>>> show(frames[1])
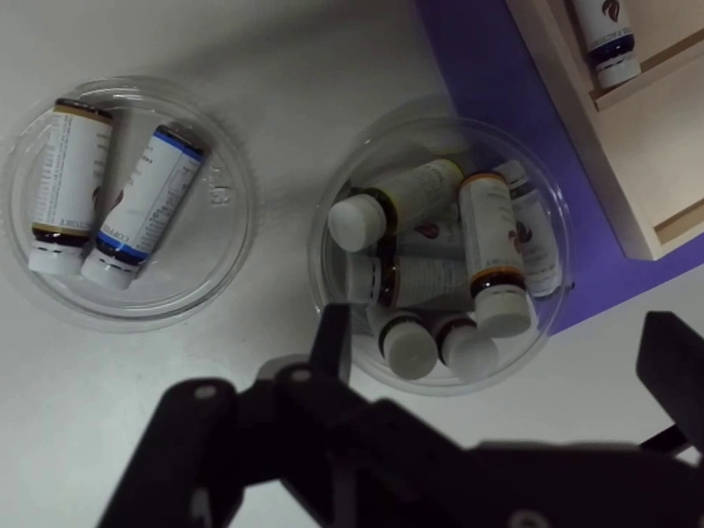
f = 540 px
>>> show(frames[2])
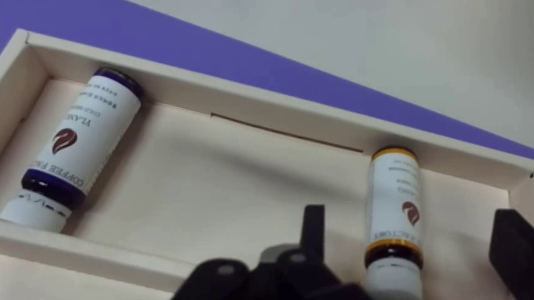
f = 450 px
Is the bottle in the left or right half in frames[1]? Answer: Right.
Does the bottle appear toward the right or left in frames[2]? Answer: Left.
